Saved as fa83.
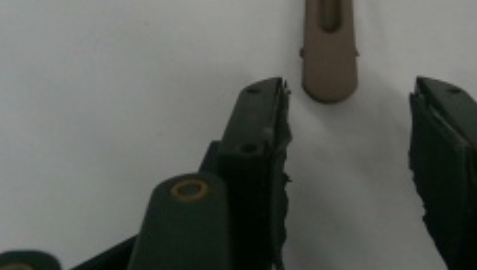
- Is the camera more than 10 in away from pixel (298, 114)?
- No.
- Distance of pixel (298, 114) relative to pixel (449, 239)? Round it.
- It comes to 2 in.
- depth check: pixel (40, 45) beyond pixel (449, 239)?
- Yes.
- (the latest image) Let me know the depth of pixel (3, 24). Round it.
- Roughly 6 in from the viewpoint.
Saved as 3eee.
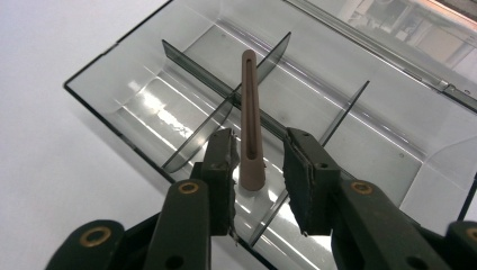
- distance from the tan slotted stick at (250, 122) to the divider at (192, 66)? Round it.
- Roughly 2 in.
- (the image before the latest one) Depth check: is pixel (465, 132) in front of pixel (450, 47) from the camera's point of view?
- Yes.
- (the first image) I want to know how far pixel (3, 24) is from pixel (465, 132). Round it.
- They're about 5 in apart.
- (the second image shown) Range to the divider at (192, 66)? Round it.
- That's 6 in.
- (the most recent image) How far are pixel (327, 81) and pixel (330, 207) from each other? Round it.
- I get 5 in.
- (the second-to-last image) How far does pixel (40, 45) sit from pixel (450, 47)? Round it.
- The distance is about 5 in.
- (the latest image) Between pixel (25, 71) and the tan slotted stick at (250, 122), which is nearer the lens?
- The tan slotted stick at (250, 122) is closest.
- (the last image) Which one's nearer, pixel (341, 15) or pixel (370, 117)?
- Pixel (370, 117) is closer to the camera.
